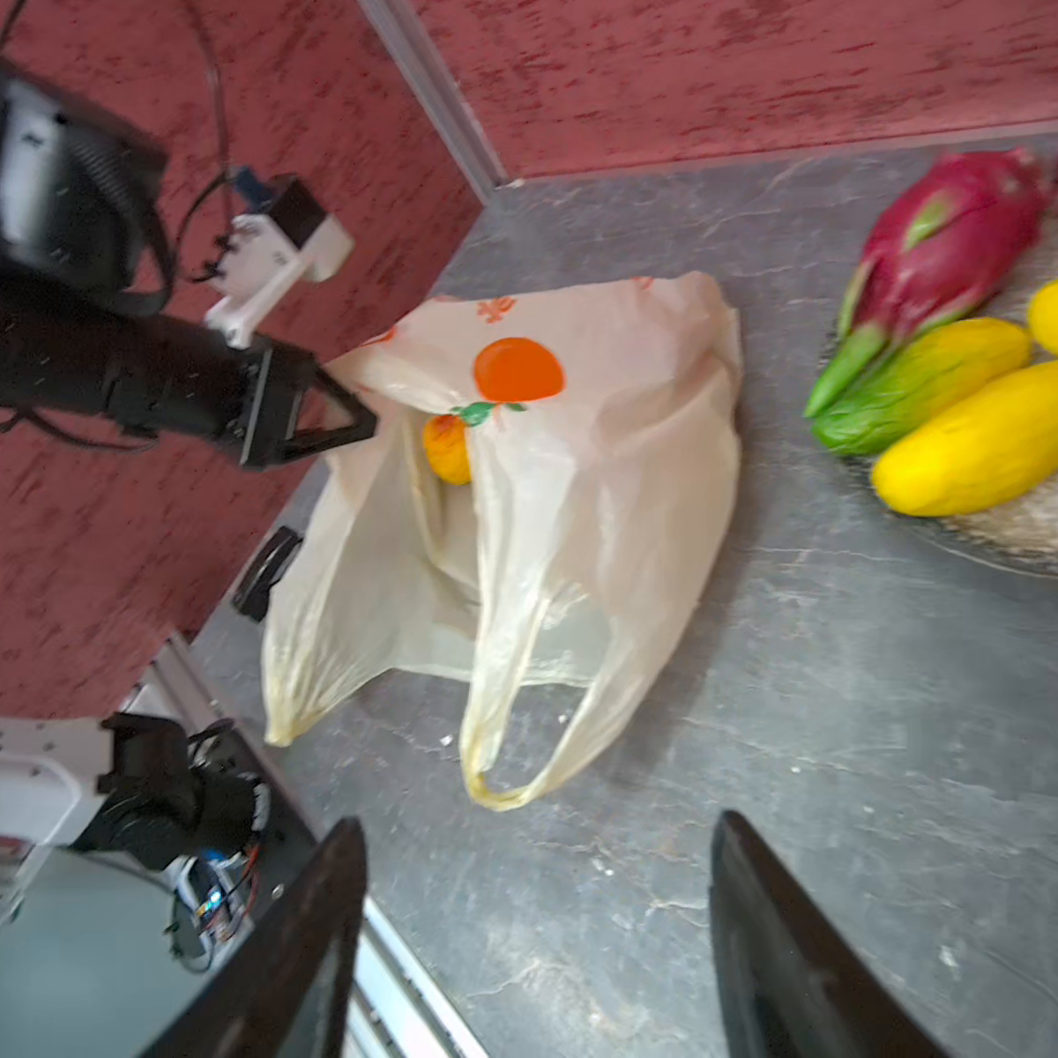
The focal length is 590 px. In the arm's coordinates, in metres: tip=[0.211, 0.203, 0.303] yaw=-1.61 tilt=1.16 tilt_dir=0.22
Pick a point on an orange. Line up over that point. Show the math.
Orange: pixel (447, 449)
Where the gripper would land: (825, 940)
Offset right in the picture ≈ -0.190 m
Offset up in the picture ≈ 0.310 m
Picture right, in the arm's axes = (cos(yaw), sin(yaw)) = (cos(-1.61), sin(-1.61)) = (-0.039, -0.999)
Picture up, in the arm's axes = (-sin(yaw), cos(yaw)) = (0.999, -0.039)
Move = offset right * picture right + offset up * picture up = -0.190 * (-0.039, -0.999) + 0.310 * (0.999, -0.039) = (0.317, 0.178) m
New position = tip + move = (0.211, 0.203) + (0.317, 0.178) = (0.528, 0.381) m
Distance to move = sqrt(0.317^2 + 0.178^2) = 0.364 m
Lined up already (within 0.02 m)? 0.364 >= 0.02, so no
